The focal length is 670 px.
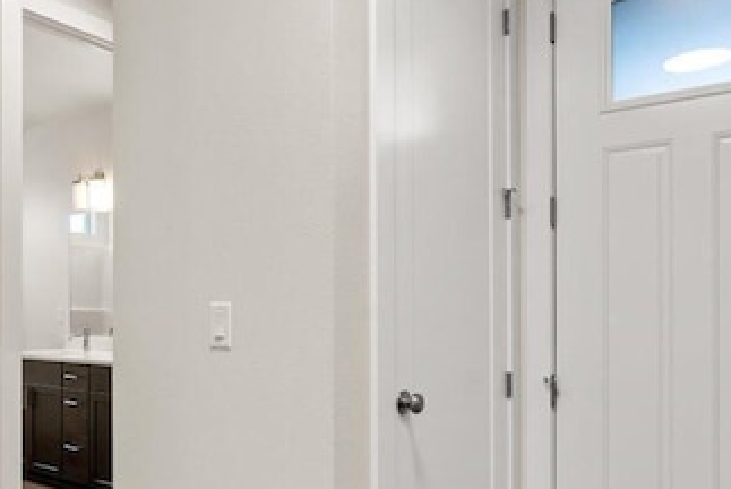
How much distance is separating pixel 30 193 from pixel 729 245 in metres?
5.09

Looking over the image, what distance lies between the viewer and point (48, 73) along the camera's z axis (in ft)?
15.0

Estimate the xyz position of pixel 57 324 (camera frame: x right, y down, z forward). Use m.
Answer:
(-2.45, 0.65, 5.31)

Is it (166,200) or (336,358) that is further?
(166,200)

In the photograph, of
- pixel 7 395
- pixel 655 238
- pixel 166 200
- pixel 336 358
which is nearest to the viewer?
pixel 336 358

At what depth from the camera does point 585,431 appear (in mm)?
2360

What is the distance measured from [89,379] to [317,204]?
3126mm

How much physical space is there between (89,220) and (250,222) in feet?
13.3

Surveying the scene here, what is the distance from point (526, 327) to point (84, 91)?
3.85 metres

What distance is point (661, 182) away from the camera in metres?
2.29

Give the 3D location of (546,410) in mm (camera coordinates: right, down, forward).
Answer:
(664, 616, 2430)

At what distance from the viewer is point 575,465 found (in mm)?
2367

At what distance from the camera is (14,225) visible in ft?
9.34

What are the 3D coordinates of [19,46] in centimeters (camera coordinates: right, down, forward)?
(-147, -83, 293)

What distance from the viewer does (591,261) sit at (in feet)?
7.86

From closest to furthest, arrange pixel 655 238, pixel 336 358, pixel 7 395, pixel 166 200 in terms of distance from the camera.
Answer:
pixel 336 358 → pixel 166 200 → pixel 655 238 → pixel 7 395

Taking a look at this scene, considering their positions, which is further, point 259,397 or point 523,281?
point 523,281

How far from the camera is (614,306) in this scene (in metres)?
2.34

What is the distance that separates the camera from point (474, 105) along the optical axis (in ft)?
7.59

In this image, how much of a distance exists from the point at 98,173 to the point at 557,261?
3992 millimetres

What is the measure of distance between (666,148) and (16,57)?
2.59 m

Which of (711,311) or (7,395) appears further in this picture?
(7,395)

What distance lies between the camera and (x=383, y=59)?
5.92 feet
